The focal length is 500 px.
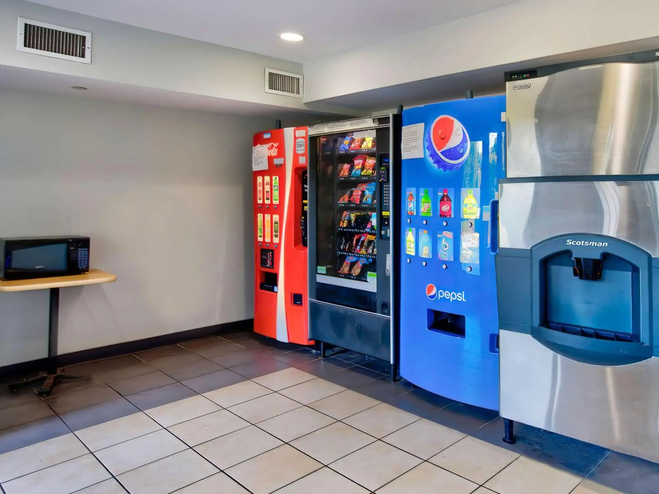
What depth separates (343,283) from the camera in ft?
13.3

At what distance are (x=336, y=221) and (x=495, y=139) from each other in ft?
5.36

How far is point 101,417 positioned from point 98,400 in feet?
0.99

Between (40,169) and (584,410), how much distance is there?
4.14m

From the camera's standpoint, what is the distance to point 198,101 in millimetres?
4345

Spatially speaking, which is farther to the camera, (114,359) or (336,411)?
(114,359)

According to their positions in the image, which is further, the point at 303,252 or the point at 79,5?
the point at 303,252

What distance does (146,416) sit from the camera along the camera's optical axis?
3217 mm

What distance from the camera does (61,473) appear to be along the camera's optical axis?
100 inches

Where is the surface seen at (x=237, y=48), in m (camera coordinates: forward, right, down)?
(4.18, -0.76, -1.65)

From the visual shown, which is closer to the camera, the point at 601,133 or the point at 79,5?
the point at 601,133

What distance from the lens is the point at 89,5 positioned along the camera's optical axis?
129 inches

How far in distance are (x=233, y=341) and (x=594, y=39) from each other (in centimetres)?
389

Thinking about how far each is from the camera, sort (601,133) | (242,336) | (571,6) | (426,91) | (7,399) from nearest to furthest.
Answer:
1. (601,133)
2. (571,6)
3. (7,399)
4. (426,91)
5. (242,336)

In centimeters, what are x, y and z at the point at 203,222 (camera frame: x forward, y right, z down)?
(502, -125, -24)

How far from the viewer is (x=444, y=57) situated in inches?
141

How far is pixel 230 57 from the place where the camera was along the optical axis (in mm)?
4199

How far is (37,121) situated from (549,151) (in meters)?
3.76

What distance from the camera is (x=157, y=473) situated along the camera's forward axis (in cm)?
254

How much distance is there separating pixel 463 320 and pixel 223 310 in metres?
2.73

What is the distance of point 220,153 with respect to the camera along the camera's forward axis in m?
5.09

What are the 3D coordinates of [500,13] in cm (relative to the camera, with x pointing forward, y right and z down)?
(322, 112, -152)

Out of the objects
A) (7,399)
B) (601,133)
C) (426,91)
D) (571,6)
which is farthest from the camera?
(426,91)
